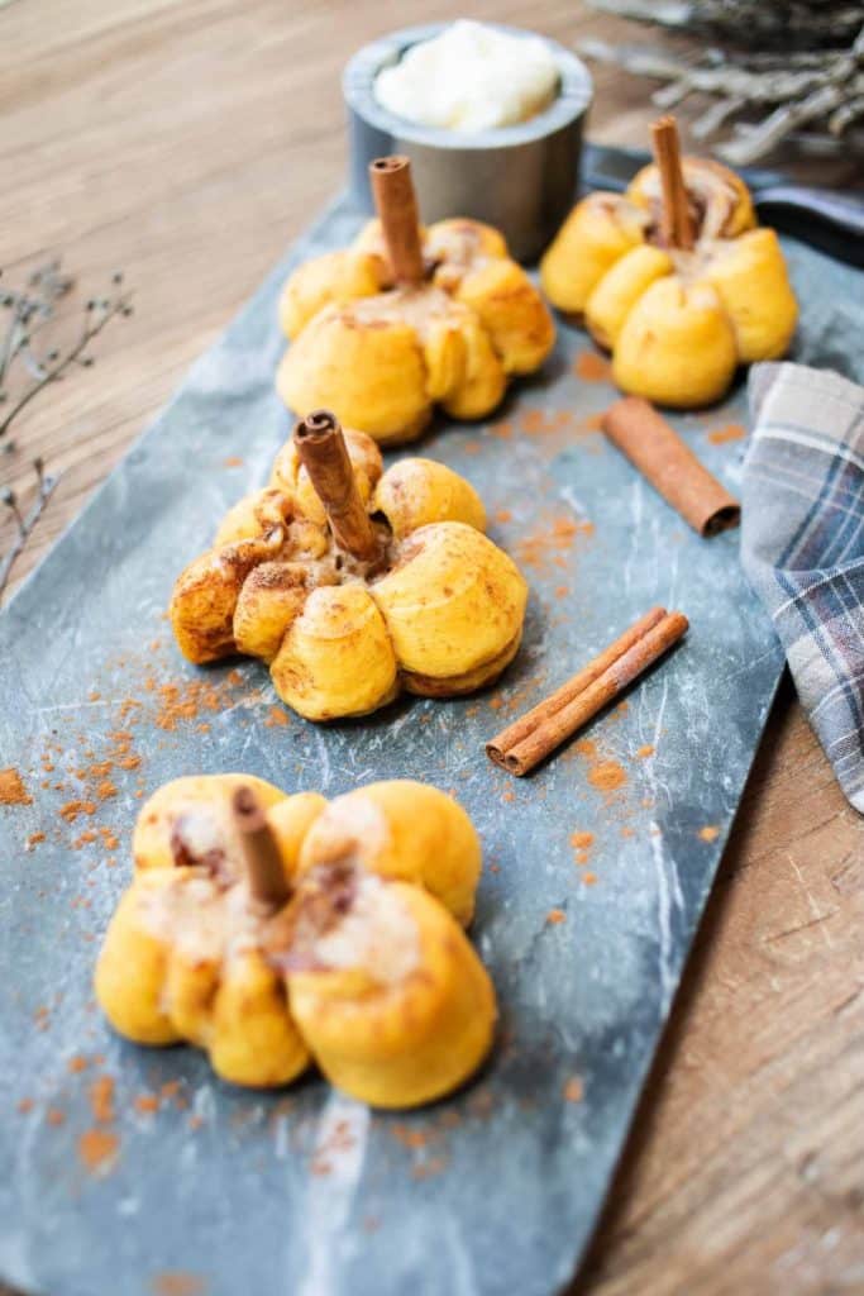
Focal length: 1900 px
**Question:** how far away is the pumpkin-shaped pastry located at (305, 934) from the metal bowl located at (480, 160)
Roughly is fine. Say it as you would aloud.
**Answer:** three hundred fourteen millimetres

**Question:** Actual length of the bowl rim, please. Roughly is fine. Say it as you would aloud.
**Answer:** eighty-nine millimetres

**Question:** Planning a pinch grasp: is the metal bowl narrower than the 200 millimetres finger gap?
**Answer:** yep

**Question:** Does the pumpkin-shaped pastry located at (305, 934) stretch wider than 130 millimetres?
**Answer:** nope

